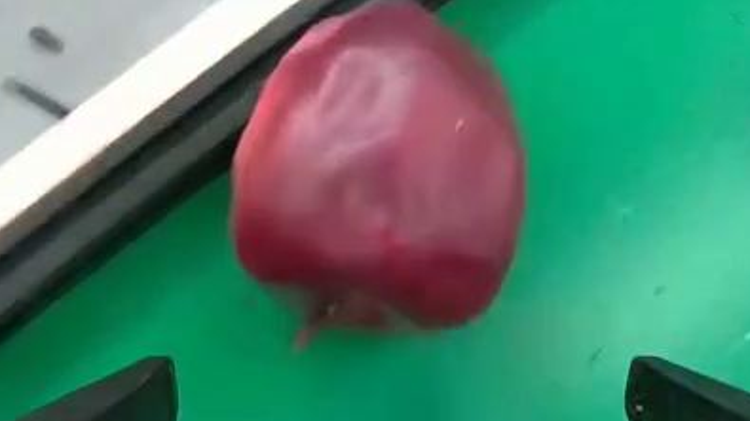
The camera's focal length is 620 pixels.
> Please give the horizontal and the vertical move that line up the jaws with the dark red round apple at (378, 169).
0.2 inches to the left / 1.4 inches up.
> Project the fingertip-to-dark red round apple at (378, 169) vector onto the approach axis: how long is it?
0.9 inches.
